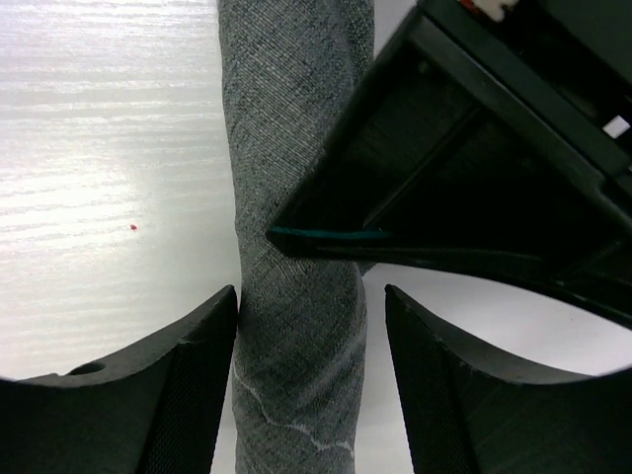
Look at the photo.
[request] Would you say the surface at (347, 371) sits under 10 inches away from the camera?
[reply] yes
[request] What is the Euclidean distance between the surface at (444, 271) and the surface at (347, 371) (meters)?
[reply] roughly 0.069 meters
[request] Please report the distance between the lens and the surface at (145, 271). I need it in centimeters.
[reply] roughly 15.2 centimeters
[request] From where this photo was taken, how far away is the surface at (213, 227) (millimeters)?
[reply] roughly 154 millimeters
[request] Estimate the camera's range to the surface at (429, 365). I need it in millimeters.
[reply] roughly 91 millimeters
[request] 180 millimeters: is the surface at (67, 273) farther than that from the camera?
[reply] no
